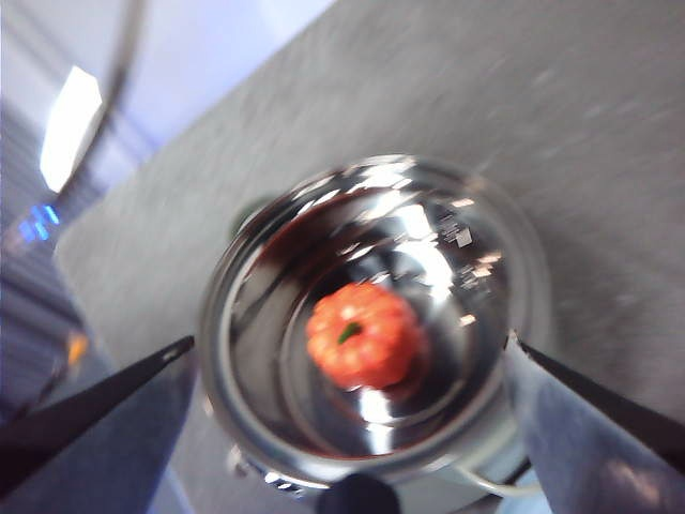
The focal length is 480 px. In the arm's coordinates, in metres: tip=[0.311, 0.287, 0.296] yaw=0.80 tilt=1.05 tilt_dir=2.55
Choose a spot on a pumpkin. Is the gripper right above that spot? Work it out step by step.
Pumpkin: pixel (362, 333)
Going straight down, the gripper lands at: (434, 477)
Error right in the picture ≈ -0.043 m
Error up in the picture ≈ 0.099 m
Picture right, in the arm's axes = (cos(yaw), sin(yaw)) = (cos(0.80), sin(0.80)) = (0.697, 0.717)
Picture up, in the arm's axes = (-sin(yaw), cos(yaw)) = (-0.717, 0.697)
Move = error right · picture right + error up · picture up = -0.043 · (0.697, 0.717) + 0.099 · (-0.717, 0.697) = (-0.101, 0.038) m
Target = tip + move = (0.311, 0.287) + (-0.101, 0.038) = (0.210, 0.325) m
Distance to move = √((-0.101)² + 0.038²) = 0.108 m
Lined up (within 0.02 m)? 0.108 ≥ 0.02, so no
